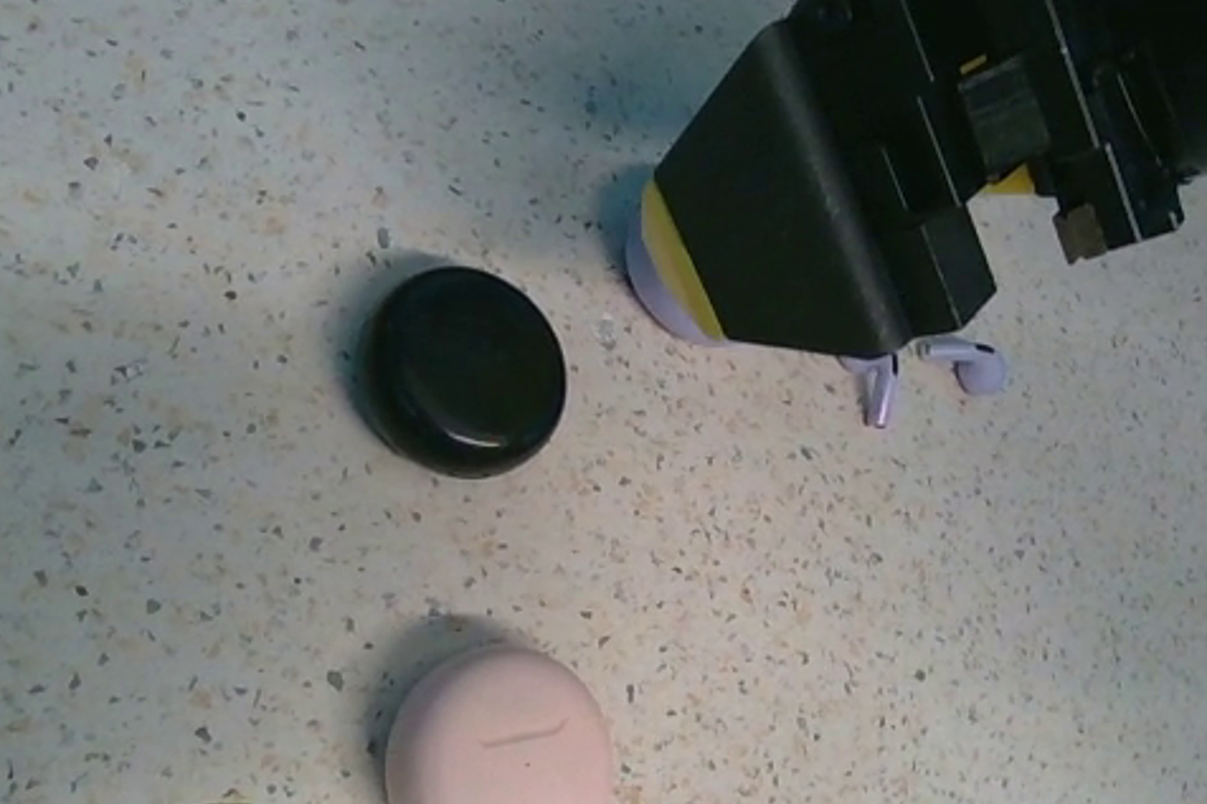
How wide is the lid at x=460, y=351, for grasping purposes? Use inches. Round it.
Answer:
2 in
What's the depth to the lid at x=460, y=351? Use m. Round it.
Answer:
0.22 m
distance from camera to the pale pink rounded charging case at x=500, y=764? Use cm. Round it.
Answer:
20 cm
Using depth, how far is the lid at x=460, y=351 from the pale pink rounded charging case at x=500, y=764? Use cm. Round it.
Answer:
9 cm
